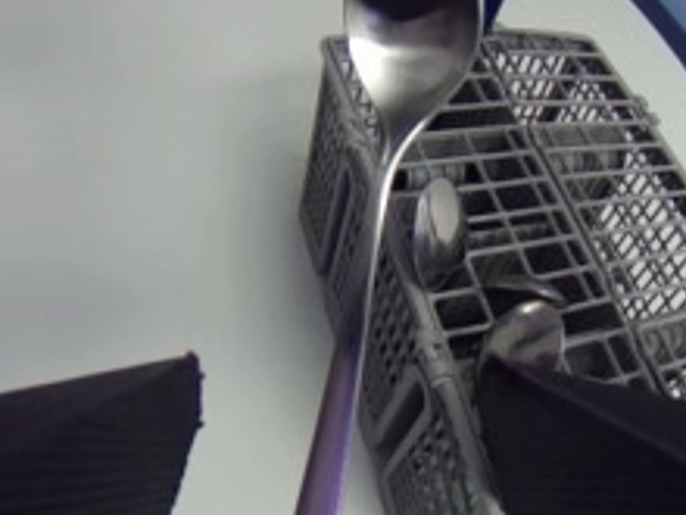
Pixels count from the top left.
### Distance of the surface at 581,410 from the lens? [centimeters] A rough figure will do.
8 cm.

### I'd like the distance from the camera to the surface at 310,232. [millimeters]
376 mm.

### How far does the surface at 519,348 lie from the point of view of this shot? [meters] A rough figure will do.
0.20 m.

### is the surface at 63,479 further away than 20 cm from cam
No.

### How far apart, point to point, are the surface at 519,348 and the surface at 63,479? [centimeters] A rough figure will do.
15 cm.

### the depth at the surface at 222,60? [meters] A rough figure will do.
0.46 m.

